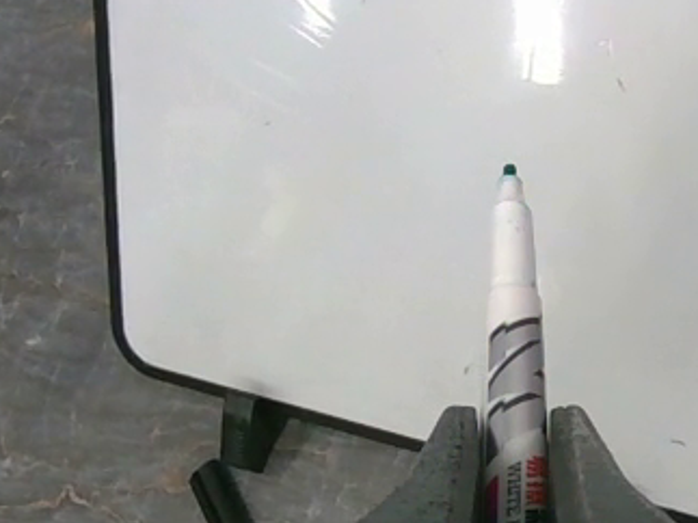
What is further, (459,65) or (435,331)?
(435,331)

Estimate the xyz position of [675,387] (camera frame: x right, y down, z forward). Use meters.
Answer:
(0.111, 0.043, 0.304)

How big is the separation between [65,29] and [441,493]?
526 millimetres

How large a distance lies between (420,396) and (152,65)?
0.16 metres

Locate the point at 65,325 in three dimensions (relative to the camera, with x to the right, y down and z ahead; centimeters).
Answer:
(-12.8, 3.1, 46.6)

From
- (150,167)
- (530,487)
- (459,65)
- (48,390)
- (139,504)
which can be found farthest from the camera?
(48,390)

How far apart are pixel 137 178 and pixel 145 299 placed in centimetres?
5.0

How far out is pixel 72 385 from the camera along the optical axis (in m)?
0.45

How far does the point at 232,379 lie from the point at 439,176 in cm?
13.0

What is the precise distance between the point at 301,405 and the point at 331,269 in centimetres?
6.2

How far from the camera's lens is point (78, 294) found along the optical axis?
0.47 metres

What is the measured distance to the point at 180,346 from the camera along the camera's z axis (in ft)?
1.32

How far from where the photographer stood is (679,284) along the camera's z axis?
0.29 meters

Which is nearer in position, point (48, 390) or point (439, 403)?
point (439, 403)

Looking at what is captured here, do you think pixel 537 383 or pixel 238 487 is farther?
pixel 238 487

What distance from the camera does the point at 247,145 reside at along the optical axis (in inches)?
14.07

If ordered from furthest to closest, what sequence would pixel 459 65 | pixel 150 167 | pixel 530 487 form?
pixel 150 167, pixel 459 65, pixel 530 487

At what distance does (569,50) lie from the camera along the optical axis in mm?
290

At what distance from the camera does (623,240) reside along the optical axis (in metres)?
0.30

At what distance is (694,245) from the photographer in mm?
287

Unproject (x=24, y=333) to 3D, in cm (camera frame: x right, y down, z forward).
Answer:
(-14.8, 3.5, 47.0)

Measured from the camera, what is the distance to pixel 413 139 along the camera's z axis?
0.32 metres

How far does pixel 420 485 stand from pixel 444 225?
0.23 m
